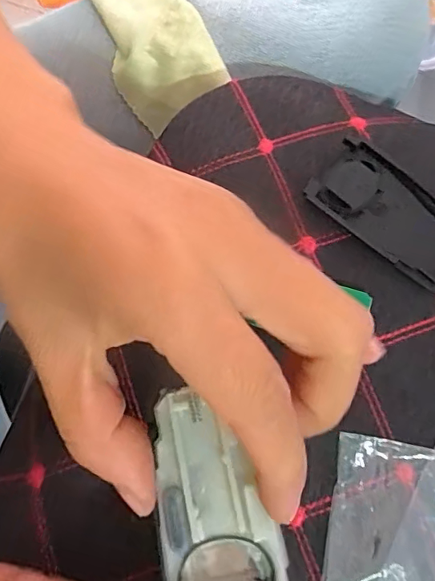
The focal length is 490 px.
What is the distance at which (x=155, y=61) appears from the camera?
23.8 cm

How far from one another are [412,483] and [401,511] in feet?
0.033

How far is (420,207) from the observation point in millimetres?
191

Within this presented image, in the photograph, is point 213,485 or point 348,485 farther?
point 348,485

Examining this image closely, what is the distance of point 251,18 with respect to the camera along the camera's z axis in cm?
23.0

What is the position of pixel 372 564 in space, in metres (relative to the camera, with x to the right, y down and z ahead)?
(0.052, 0.091, 0.174)

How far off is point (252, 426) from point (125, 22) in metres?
0.207

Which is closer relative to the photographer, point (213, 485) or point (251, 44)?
point (213, 485)

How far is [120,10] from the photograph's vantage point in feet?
0.768

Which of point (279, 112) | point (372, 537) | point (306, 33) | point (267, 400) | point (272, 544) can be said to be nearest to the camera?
point (267, 400)

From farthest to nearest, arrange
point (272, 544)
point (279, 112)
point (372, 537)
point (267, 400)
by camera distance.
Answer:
point (279, 112) > point (372, 537) > point (272, 544) > point (267, 400)

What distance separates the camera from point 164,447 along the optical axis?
0.140 m

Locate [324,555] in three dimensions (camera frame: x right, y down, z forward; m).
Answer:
(0.036, 0.089, 0.174)

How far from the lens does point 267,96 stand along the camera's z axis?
212 millimetres

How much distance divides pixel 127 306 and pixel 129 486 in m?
0.055

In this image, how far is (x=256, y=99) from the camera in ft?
0.695

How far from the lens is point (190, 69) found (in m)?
0.233

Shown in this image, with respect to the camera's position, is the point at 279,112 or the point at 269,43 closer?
the point at 279,112

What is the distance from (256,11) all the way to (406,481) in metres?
0.212

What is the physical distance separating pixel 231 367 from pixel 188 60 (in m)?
0.178

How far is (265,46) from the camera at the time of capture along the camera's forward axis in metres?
0.234

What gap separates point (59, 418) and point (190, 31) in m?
0.187

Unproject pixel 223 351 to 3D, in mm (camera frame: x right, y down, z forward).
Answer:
(1, 13, 107)
